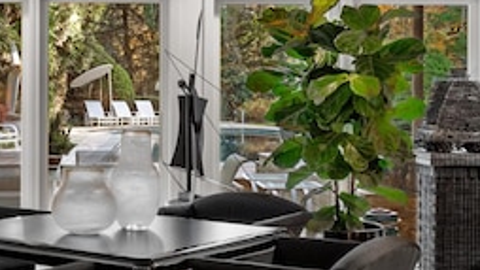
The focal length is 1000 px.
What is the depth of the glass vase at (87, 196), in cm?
382.2
